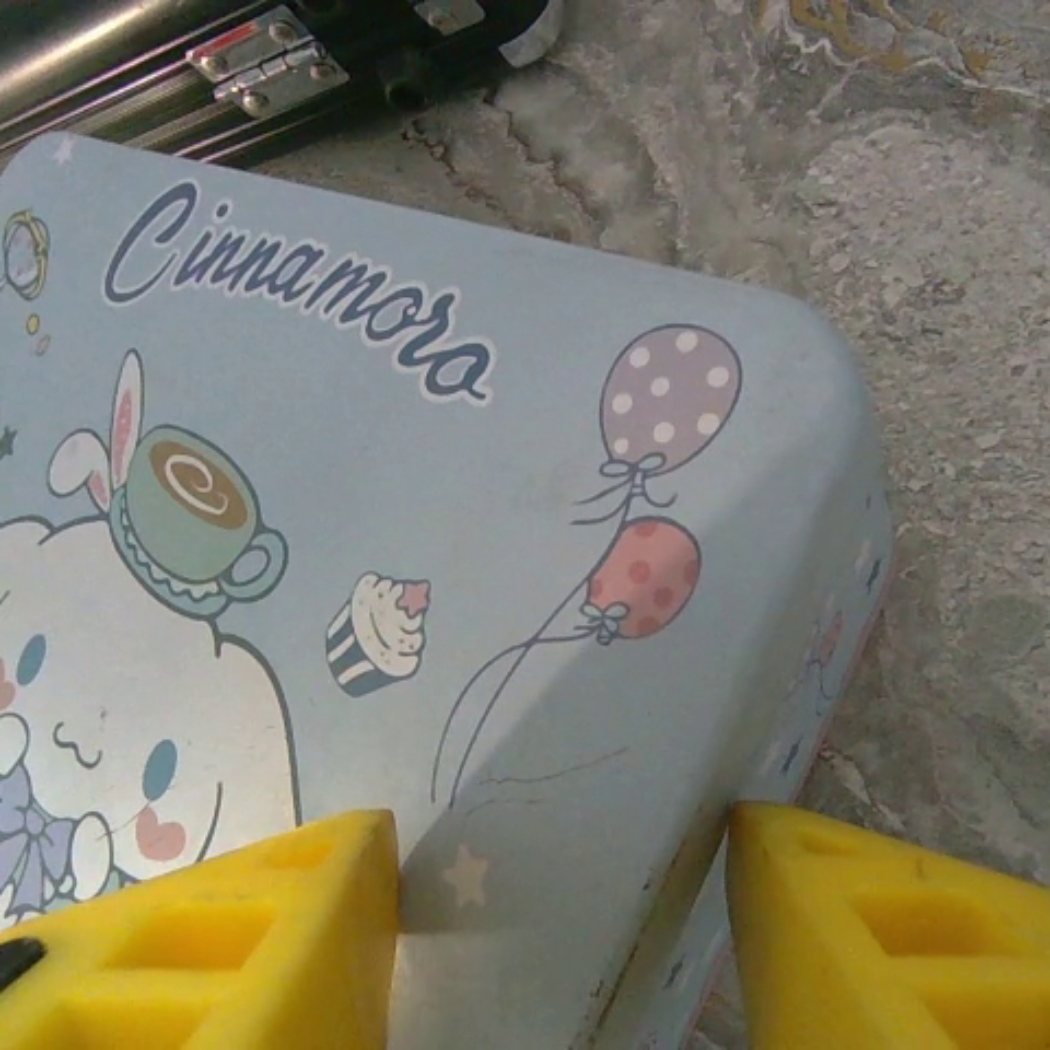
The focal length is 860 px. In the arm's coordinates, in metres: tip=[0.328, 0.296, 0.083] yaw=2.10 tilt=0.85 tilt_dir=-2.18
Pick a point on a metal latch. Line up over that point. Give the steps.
Metal latch: pixel (265, 66)
Going straight down, the gripper lands at: (568, 849)
Gap right in the image: about -0.085 m
Gap up in the image: about 0.171 m
Image right, in the arm's axes = (cos(yaw), sin(yaw)) = (cos(2.10), sin(2.10)) = (-0.505, 0.863)
Image up, in the arm's axes = (-sin(yaw), cos(yaw)) = (-0.863, -0.505)
Move = gap right * image right + gap up * image up = -0.085 * (-0.505, 0.863) + 0.171 * (-0.863, -0.505) = (-0.105, -0.160) m
Goal = tip + move = (0.328, 0.296) + (-0.105, -0.160) = (0.223, 0.136) m
Length of the move = sqrt((-0.105)^2 + (-0.160)^2) = 0.191 m
Lined up already (within 0.02 m)? 0.191 >= 0.02, so no
